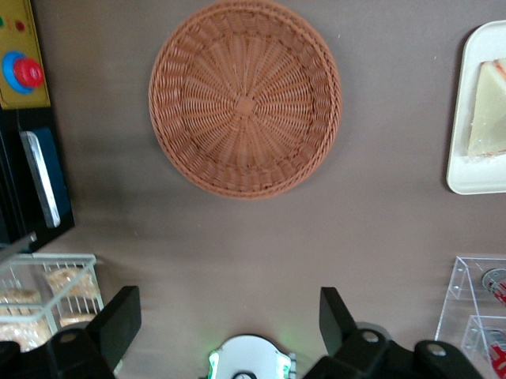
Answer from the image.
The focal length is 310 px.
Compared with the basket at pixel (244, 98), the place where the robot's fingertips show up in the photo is lower.
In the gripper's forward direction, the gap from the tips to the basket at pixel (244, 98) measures 36.4 centimetres.
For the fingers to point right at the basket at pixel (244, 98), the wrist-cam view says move up.
